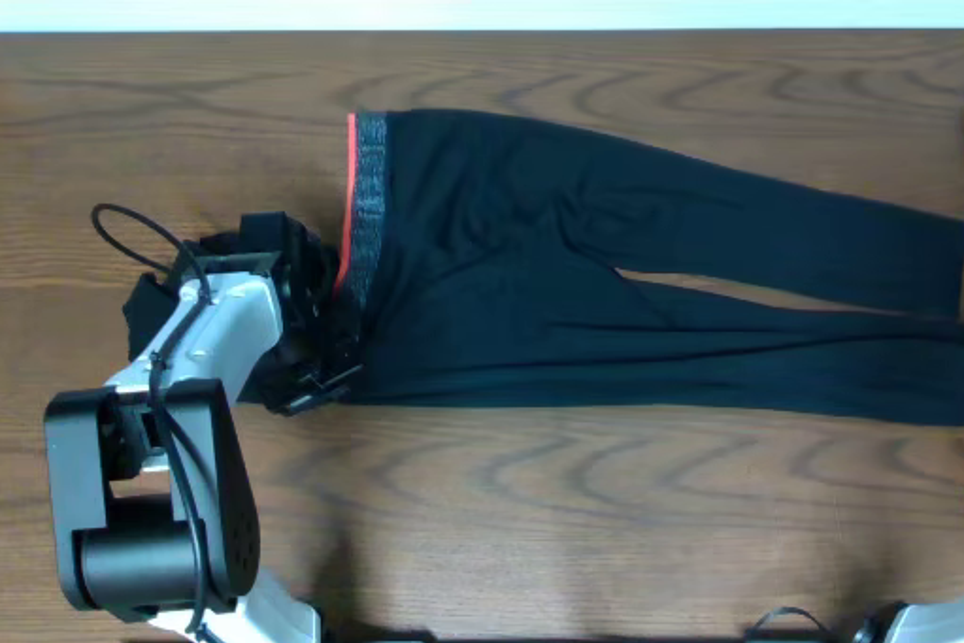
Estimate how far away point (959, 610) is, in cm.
60.4
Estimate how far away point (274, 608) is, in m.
0.62
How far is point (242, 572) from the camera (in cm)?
49.3
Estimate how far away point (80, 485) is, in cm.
46.5
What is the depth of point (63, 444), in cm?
46.5
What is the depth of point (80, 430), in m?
0.47
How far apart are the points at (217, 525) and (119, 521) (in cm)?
5.8
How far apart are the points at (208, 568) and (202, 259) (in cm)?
29.3
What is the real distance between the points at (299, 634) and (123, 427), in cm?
25.1
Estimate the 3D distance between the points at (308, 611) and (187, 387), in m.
0.30
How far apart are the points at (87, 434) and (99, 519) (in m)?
0.05
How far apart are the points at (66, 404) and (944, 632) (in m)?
0.59
